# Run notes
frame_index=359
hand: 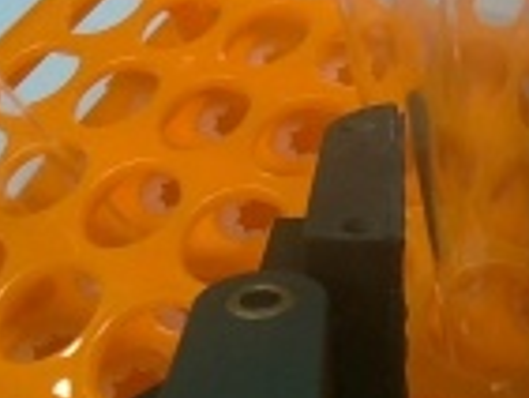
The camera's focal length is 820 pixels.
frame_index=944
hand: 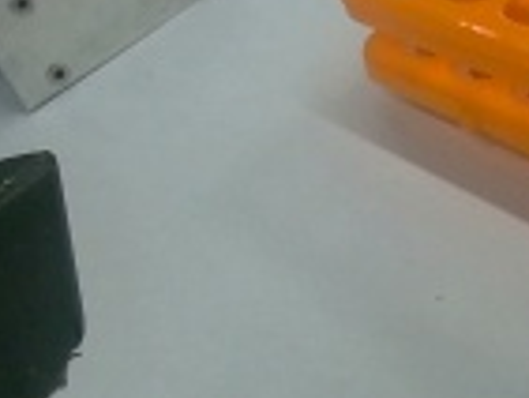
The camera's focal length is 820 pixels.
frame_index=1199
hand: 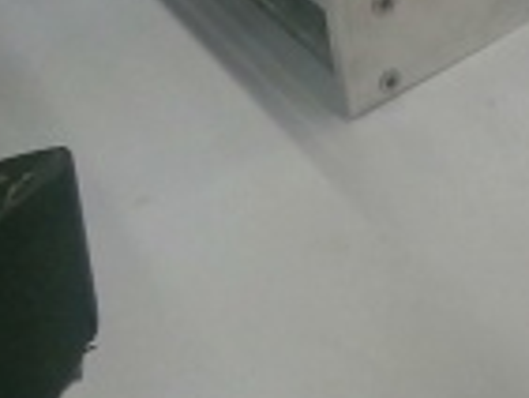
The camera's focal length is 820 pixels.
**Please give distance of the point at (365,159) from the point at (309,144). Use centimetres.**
2.0

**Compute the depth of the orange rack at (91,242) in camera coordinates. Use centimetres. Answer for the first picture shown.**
14.6

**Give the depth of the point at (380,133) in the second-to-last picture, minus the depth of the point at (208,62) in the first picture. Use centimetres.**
9.5

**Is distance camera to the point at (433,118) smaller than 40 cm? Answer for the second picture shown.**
Yes

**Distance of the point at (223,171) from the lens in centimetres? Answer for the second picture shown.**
27.0

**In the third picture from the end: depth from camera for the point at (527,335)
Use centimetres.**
9.1

